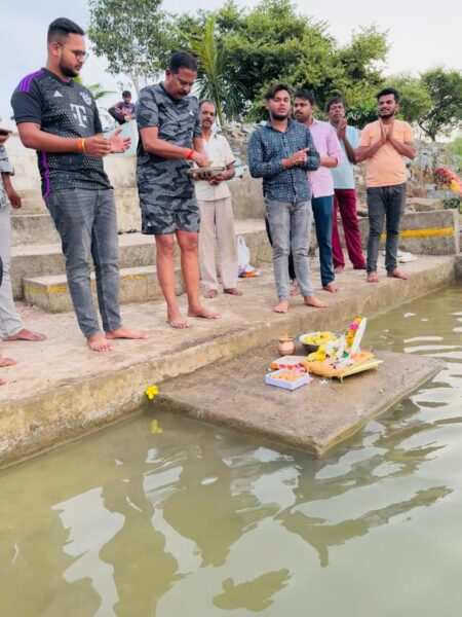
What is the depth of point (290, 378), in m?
2.96
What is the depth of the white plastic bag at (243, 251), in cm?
591.8
